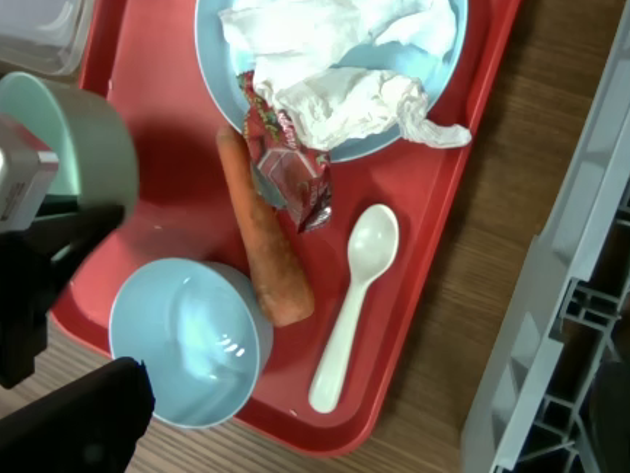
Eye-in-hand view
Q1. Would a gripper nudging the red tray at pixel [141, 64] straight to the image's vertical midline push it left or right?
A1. right

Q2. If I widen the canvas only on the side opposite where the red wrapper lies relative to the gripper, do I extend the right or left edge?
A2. right

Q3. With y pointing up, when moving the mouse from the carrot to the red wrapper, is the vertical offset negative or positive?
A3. positive

